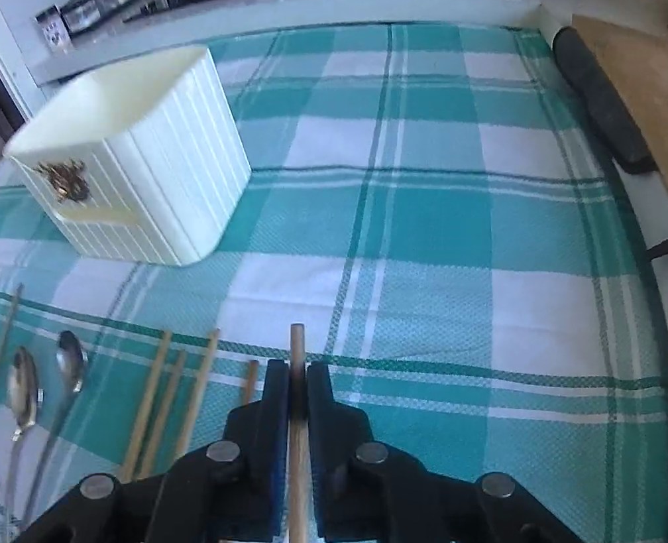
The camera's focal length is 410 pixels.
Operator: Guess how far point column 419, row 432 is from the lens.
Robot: Roughly 0.207 m
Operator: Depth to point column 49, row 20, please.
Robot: Roughly 0.617 m
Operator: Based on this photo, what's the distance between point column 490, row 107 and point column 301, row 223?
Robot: Roughly 0.239 m
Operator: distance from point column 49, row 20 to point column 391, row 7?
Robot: Roughly 0.749 m
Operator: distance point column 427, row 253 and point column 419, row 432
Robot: Roughly 0.123 m
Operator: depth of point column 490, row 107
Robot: Roughly 0.376 m
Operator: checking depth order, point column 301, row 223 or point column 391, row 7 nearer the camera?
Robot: Point column 301, row 223
